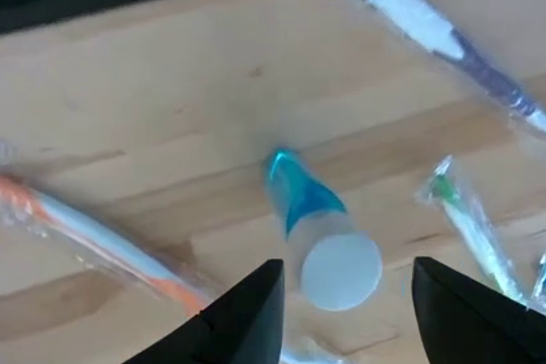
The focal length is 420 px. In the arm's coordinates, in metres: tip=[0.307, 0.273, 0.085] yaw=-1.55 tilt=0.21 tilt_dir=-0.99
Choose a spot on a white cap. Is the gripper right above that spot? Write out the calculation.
White cap: at (339, 276)
Spot straight below the gripper: (355, 275)
Error right in the picture ≈ -0.004 m
Error up in the picture ≈ 0.001 m
Picture right, in the arm's axes = (cos(yaw), sin(yaw)) = (cos(-1.55), sin(-1.55)) = (0.021, -1.000)
Picture up, in the arm's axes = (-sin(yaw), cos(yaw)) = (1.000, 0.021)
Move = error right × picture right + error up × picture up = -0.004 × (0.021, -1.000) + 0.001 × (1.000, 0.021) = (0.001, 0.004) m
Target = tip + move = (0.307, 0.273) + (0.001, 0.004) = (0.308, 0.277) m
Length of the move = √(0.001² + 0.004²) = 0.004 m
Lined up (within 0.02 m)? 0.004 < 0.02, so yes
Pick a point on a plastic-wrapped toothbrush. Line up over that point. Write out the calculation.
Plastic-wrapped toothbrush: at (462, 53)
Spot straight below the gripper: (355, 275)
Error right in the picture ≈ 0.070 m
Error up in the picture ≈ 0.066 m
Picture right, in the arm's axes = (cos(yaw), sin(yaw)) = (cos(-1.55), sin(-1.55)) = (0.021, -1.000)
Picture up, in the arm's axes = (-sin(yaw), cos(yaw)) = (1.000, 0.021)
Move = error right × picture right + error up × picture up = 0.070 × (0.021, -1.000) + 0.066 × (1.000, 0.021) = (0.067, -0.069) m
Target = tip + move = (0.307, 0.273) + (0.067, -0.069) = (0.374, 0.204) m
Length of the move = √(0.067² + (-0.069)²) = 0.096 m
Lined up already (within 0.02 m)? 0.096 ≥ 0.02, so no
